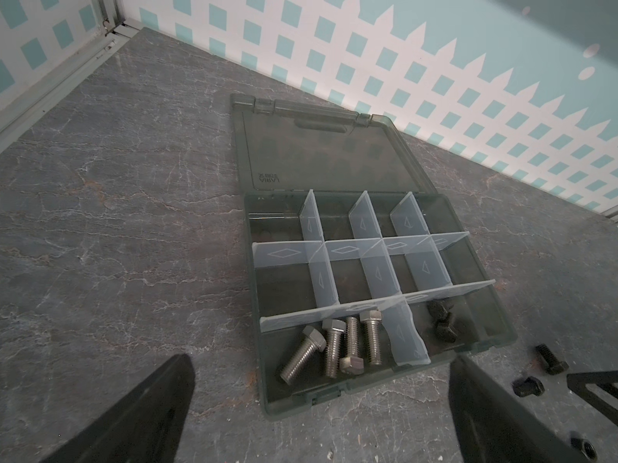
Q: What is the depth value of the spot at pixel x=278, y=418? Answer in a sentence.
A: The scene depth at the spot at pixel x=278, y=418 is 19.8 centimetres.
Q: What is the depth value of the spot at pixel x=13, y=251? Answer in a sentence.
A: The scene depth at the spot at pixel x=13, y=251 is 23.9 centimetres.
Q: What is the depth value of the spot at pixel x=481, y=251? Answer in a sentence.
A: The scene depth at the spot at pixel x=481, y=251 is 42.0 centimetres.
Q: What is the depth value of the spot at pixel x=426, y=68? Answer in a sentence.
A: The scene depth at the spot at pixel x=426, y=68 is 46.1 centimetres.
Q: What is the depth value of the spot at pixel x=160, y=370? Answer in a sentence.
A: The scene depth at the spot at pixel x=160, y=370 is 8.7 centimetres.
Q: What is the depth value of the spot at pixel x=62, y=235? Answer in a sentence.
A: The scene depth at the spot at pixel x=62, y=235 is 25.6 centimetres.
